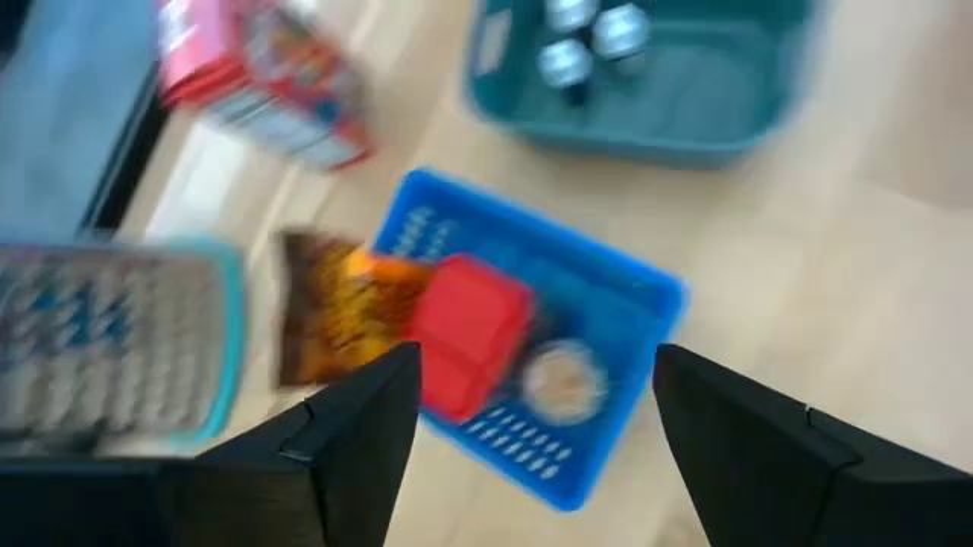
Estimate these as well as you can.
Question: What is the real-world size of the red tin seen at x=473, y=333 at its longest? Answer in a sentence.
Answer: The longest side of the red tin seen at x=473, y=333 is approximately 6.7 cm.

